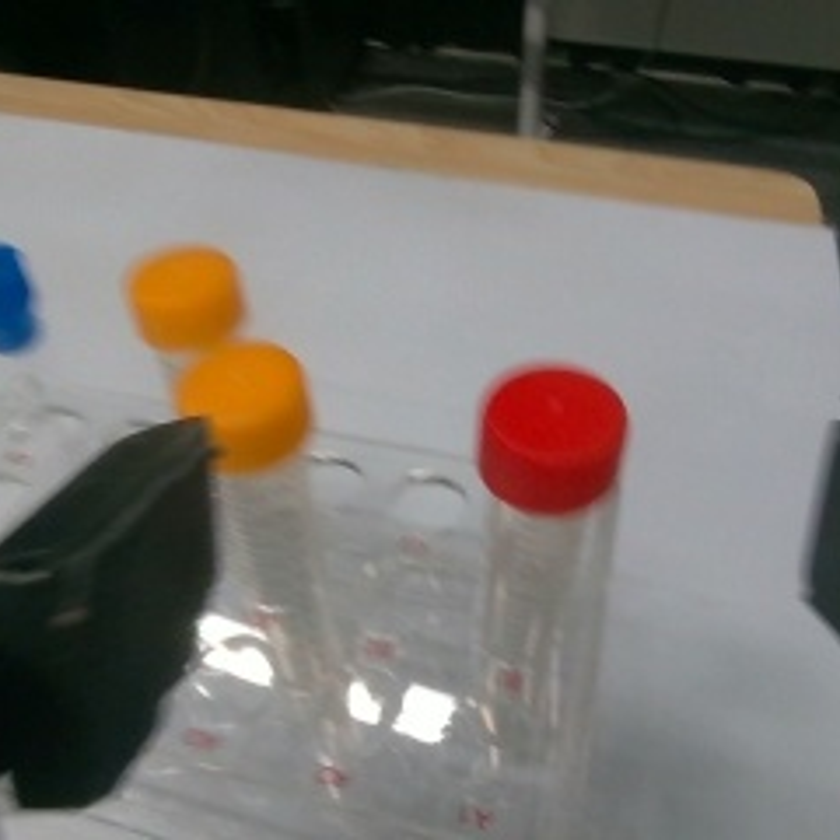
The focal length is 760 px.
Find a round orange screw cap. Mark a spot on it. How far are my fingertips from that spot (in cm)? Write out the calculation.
Where the fingertips would meet: at (496, 463), depth ≈ 11.2 cm
Round orange screw cap: at (243, 390), depth ≈ 11.7 cm
Ahead = object depth − fingertip depth = 11.7 − 11.2 = 0.5 cm
Right of the fingertips ≈ -3.8 cm
Down from the fingertips ≈ -1.1 cm
Total distance = √(ahead² + right² + down²) = √(0.5² + (-3.8)² + (-1.1)²) = 4.0 cm
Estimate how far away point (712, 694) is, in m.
0.205
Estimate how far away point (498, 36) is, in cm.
208.7
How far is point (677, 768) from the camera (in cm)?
19.2
